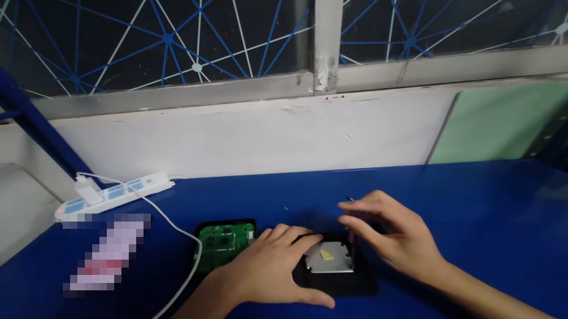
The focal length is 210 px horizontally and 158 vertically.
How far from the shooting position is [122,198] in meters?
0.46

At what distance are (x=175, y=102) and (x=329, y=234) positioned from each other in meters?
0.51

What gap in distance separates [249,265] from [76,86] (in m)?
0.65

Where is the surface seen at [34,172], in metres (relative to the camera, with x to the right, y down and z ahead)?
(-0.772, 0.056, 0.557)

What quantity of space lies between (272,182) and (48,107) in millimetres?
663

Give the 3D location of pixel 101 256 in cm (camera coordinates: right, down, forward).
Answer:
(-30.2, 21.2, 32.7)

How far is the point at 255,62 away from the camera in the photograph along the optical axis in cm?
44.1

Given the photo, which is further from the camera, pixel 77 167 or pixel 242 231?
pixel 77 167

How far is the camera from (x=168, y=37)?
15.11 inches

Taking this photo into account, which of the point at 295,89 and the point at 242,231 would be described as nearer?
the point at 242,231

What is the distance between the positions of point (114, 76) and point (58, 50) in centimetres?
12.5

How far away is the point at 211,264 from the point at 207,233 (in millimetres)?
69

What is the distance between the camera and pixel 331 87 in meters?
0.49

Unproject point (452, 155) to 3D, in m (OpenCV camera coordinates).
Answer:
(0.422, -0.018, 0.593)

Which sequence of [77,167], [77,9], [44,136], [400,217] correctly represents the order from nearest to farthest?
[400,217] → [77,9] → [44,136] → [77,167]

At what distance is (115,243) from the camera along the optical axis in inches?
13.69

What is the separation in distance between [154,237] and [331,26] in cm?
64.8

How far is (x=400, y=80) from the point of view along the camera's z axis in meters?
0.53

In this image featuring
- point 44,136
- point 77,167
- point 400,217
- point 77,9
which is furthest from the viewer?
point 77,167

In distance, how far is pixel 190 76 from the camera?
1.470 ft

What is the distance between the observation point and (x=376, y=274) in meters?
0.32

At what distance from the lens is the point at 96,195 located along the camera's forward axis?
0.43 meters

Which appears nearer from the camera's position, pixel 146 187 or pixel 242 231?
pixel 242 231
